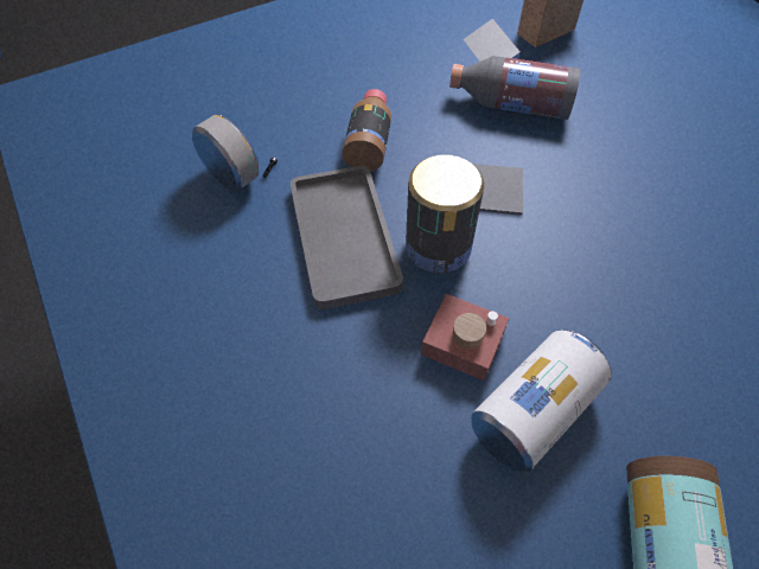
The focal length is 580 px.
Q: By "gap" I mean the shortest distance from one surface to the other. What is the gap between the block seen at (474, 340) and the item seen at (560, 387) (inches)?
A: 0.8
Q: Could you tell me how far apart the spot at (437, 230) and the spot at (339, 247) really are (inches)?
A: 5.0
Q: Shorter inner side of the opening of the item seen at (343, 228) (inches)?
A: 3.3
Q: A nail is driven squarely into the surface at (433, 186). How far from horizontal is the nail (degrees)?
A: 90
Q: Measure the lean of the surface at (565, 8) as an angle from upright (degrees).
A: 0
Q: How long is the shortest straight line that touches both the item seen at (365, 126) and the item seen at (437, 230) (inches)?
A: 3.7
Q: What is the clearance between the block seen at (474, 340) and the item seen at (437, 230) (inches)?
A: 1.6
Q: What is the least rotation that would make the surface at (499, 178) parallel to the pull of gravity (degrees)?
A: 90
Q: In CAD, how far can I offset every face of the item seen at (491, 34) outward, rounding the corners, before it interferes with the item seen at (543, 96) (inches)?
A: 1.5
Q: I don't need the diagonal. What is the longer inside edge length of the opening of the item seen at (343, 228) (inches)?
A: 6.6
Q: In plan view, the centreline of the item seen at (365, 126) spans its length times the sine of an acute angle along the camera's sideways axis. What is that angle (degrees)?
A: 9
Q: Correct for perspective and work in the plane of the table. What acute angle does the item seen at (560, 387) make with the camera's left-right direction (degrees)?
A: 44
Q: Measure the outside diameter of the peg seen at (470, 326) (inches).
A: 1.2
